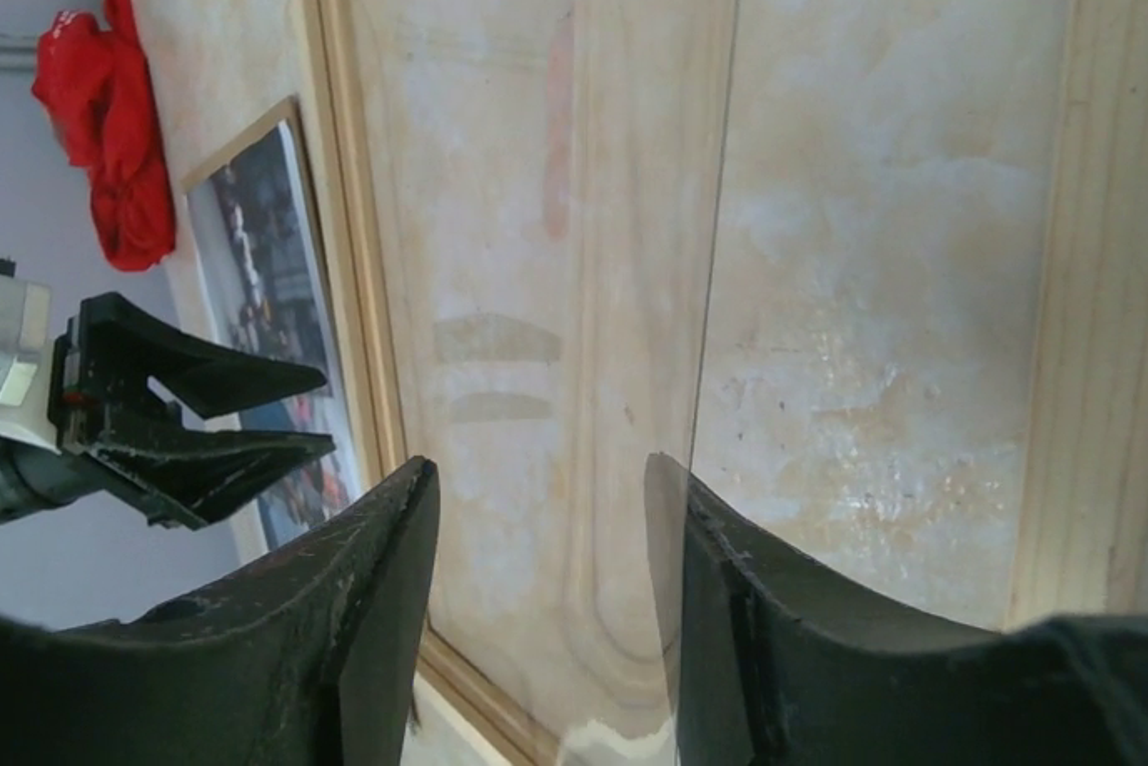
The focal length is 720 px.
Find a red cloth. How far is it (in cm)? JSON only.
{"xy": [90, 89], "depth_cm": 66.3}
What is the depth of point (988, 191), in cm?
14.3
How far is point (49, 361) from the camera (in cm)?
33.5
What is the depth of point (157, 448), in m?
0.337
